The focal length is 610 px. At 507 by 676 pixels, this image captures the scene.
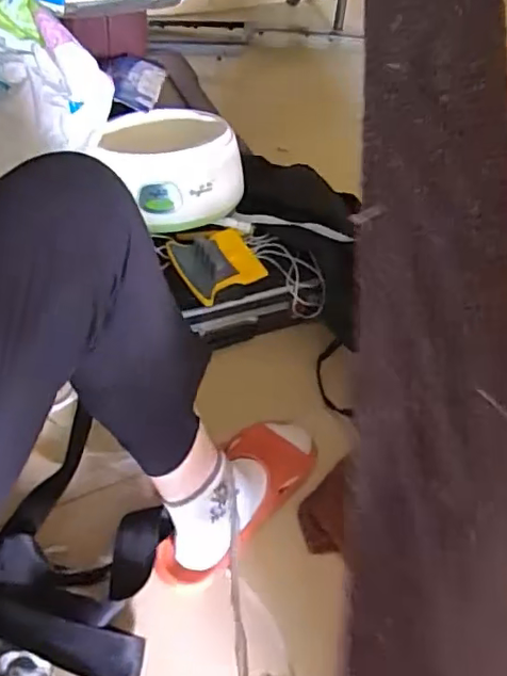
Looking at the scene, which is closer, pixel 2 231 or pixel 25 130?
pixel 2 231

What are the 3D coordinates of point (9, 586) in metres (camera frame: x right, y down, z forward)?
(-0.259, 0.255, 0.660)

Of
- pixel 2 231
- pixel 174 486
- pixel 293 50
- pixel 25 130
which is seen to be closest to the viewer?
pixel 2 231

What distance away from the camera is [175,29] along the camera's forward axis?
1412 millimetres

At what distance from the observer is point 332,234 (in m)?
0.855

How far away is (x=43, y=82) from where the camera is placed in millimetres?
760

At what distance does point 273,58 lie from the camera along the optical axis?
4.798ft

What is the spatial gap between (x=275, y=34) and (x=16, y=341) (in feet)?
4.137

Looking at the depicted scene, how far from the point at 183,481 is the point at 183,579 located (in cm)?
12.7

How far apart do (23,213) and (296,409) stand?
1.841ft

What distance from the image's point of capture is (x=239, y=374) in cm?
93.5

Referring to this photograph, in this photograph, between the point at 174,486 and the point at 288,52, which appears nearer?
the point at 174,486

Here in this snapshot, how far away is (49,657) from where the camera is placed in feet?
2.095

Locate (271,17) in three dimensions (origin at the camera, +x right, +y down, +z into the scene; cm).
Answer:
(4.1, -80.7, 144.2)

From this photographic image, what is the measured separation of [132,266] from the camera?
48.6cm

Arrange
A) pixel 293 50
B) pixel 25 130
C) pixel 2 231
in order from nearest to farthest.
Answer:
pixel 2 231
pixel 25 130
pixel 293 50

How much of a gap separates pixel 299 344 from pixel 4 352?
53.6 cm

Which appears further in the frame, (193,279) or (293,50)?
(293,50)

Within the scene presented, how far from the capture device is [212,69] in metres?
1.394

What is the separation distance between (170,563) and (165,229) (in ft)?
1.382

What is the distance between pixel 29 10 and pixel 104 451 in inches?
22.99

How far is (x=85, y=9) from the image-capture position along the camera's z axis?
820 millimetres

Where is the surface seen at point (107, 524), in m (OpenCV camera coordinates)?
(-0.180, 0.217, 0.757)
